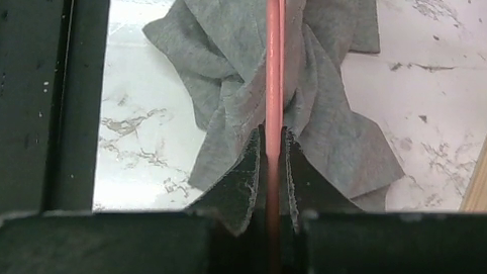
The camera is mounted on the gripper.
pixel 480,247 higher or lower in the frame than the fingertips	lower
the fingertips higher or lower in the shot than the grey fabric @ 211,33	lower
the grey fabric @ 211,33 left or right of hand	left
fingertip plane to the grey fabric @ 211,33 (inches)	6
